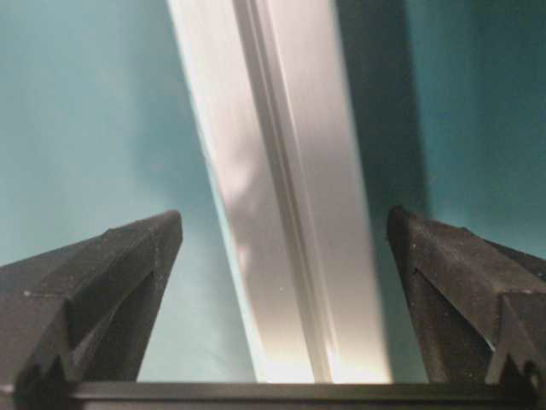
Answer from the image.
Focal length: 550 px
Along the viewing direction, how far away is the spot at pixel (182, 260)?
around 17.9cm
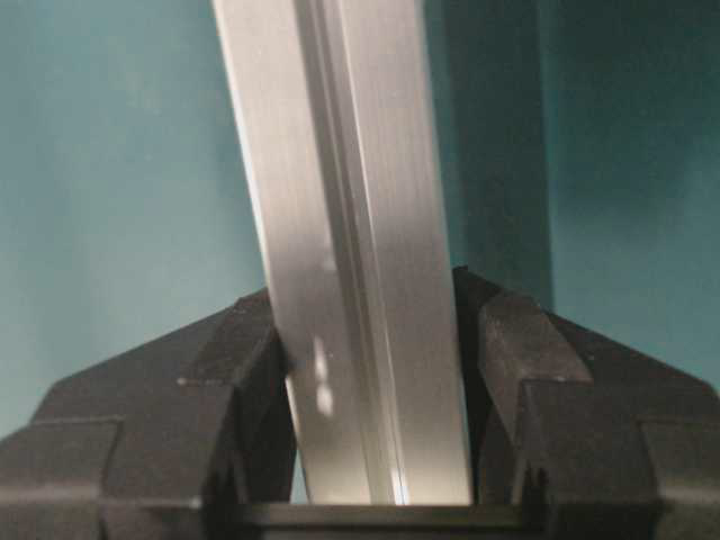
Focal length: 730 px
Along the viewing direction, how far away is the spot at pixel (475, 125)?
around 17.6cm
